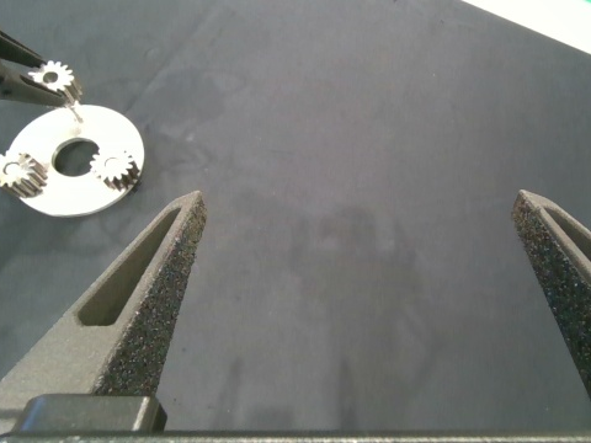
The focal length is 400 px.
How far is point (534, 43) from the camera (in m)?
0.62
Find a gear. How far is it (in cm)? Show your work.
Location: (16, 172)
Edges: (7, 191), (29, 155)
Span in the image = √((29 - 7)² + (191 - 155)²) = 42 px
True span ≈ 4.2 cm
Distance from the camera = focal length × true span / span in the image = 400 × 4.2 / 42 = 40.0 cm
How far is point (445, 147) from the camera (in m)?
0.52
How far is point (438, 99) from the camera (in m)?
0.55
